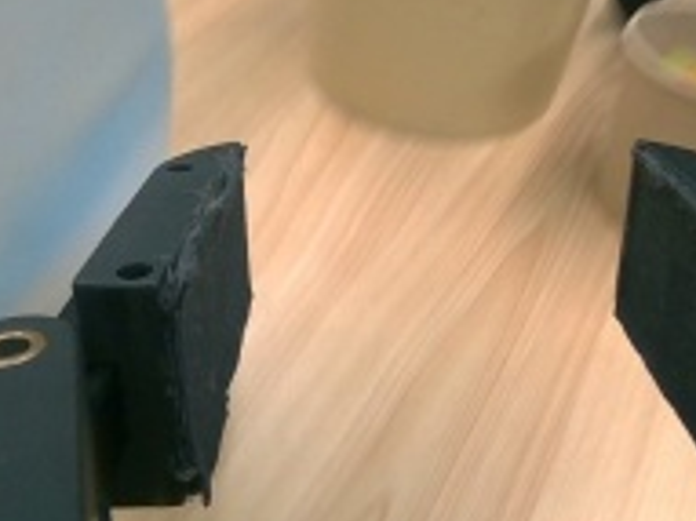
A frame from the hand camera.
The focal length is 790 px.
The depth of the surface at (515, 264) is 32 cm.
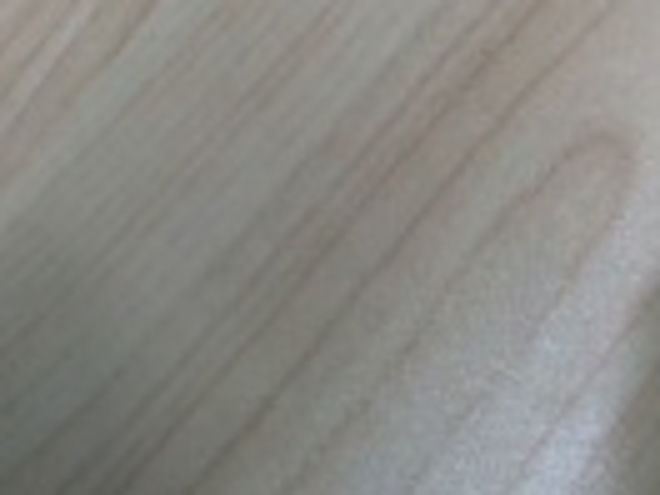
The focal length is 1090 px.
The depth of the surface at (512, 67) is 12 cm.
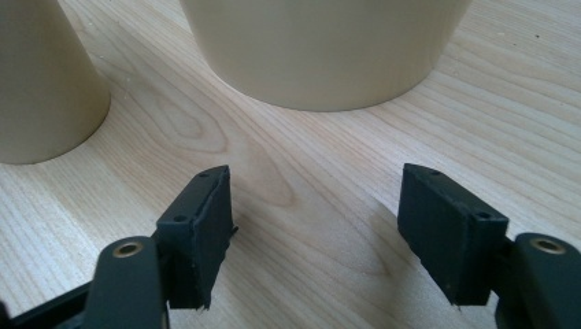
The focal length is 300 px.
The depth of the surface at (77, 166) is 12 cm.
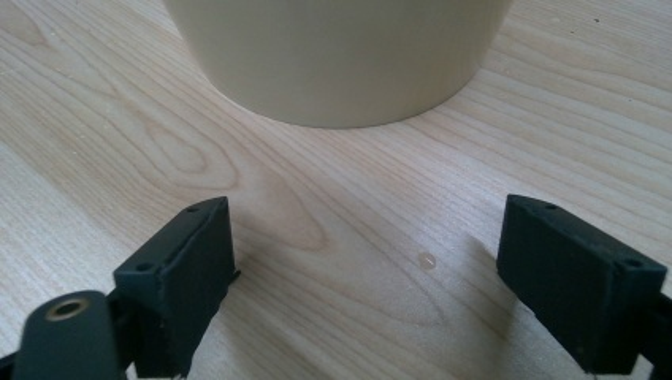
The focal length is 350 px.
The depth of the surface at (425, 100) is 12 cm.
